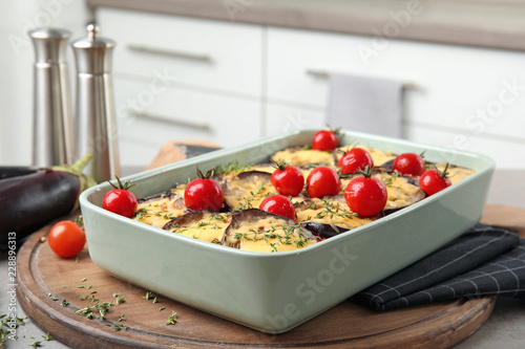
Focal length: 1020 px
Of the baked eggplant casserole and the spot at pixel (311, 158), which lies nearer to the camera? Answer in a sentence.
Of the baked eggplant casserole and the spot at pixel (311, 158), the shallower in depth is the baked eggplant casserole.

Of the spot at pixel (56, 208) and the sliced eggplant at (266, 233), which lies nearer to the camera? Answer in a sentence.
Of the spot at pixel (56, 208) and the sliced eggplant at (266, 233), the shallower in depth is the sliced eggplant at (266, 233).

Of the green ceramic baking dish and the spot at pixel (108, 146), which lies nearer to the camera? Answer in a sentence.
Of the green ceramic baking dish and the spot at pixel (108, 146), the shallower in depth is the green ceramic baking dish.

